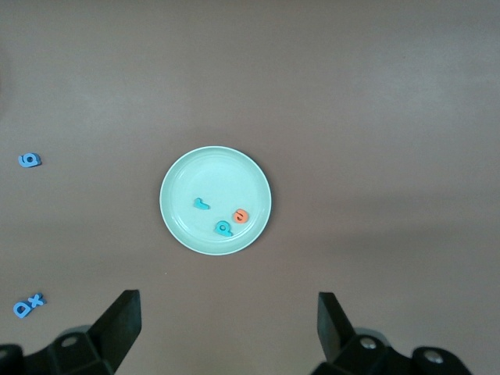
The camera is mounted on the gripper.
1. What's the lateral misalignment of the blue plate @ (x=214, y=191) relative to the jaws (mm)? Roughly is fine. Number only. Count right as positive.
-54
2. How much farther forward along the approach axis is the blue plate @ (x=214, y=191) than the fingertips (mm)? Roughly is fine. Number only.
397
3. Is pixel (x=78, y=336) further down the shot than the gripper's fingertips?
yes
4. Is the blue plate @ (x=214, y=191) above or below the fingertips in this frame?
above
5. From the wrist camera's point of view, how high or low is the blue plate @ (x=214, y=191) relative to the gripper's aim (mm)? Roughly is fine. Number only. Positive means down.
-8
